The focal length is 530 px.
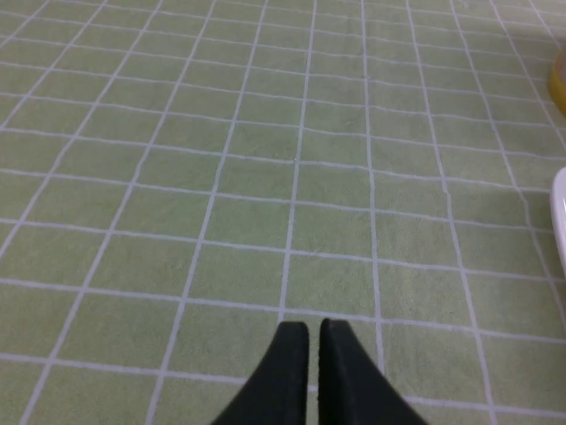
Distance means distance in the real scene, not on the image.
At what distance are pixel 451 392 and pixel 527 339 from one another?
0.054m

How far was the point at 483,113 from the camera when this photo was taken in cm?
41.3

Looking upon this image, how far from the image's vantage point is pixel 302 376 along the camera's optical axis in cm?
9.1

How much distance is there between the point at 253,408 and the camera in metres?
0.080

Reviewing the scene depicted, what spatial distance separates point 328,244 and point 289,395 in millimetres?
214

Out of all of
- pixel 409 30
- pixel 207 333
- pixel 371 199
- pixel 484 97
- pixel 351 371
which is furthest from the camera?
pixel 409 30

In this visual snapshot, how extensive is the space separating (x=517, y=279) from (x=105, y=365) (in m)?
0.214

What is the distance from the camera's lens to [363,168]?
349 mm

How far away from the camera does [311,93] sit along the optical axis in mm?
412

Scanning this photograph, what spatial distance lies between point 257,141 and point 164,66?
0.388 ft

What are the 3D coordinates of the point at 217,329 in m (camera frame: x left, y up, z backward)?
(0.031, -0.054, -0.249)

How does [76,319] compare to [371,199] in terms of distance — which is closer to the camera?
[76,319]

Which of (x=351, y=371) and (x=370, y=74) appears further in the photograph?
(x=370, y=74)

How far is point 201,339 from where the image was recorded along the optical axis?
244 millimetres

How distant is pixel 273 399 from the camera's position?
0.271 feet

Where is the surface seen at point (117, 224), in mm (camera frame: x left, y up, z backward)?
(91, -7, -294)

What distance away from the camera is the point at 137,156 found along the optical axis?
33.9 cm

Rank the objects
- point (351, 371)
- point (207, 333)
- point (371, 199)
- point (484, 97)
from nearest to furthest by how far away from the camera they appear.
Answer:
point (351, 371)
point (207, 333)
point (371, 199)
point (484, 97)

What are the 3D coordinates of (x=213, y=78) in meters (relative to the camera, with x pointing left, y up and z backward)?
(0.054, 0.105, -0.418)

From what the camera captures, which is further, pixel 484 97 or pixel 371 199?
pixel 484 97

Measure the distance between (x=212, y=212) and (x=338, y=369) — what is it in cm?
22.3

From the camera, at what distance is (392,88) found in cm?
42.8

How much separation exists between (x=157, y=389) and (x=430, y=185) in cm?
21.0
